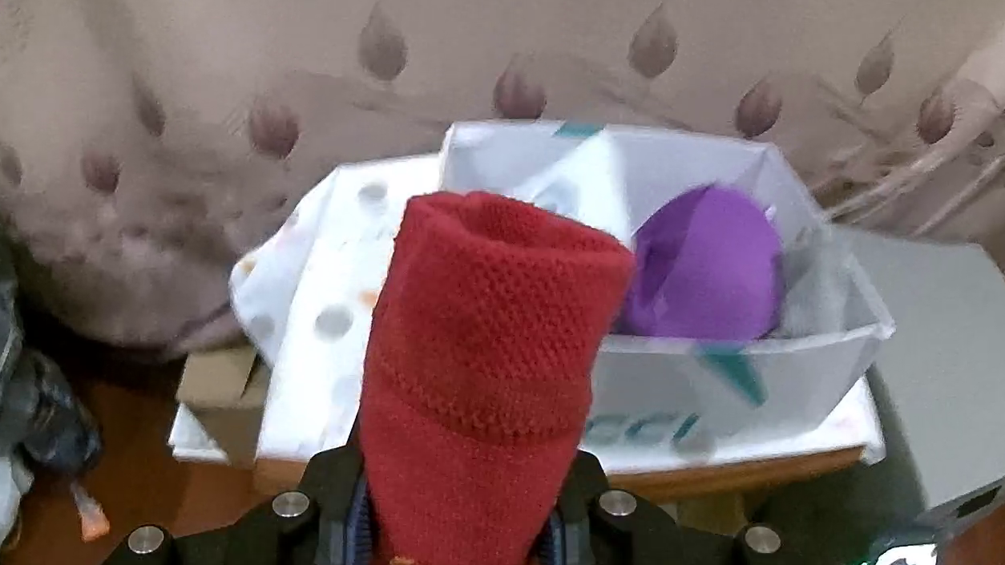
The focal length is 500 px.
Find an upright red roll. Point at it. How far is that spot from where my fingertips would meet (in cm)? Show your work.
Where the fingertips would meet: at (455, 412), depth ≈ 13.1 cm
Upright red roll: at (490, 380), depth ≈ 6.7 cm
Ahead = object depth - fingertip depth = 6.7 - 13.1 = -6.4 cm
Right of the fingertips ≈ 0.5 cm
Down from the fingertips ≈ -2.2 cm
Distance = sqrt(ahead^2 + right^2 + down^2) = sqrt((-6.4)^2 + 0.5^2 + (-2.2)^2) = 6.8 cm
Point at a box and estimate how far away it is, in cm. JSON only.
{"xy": [851, 292], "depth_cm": 24.6}
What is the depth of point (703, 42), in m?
0.44
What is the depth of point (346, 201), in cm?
50.7
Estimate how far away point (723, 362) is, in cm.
22.6
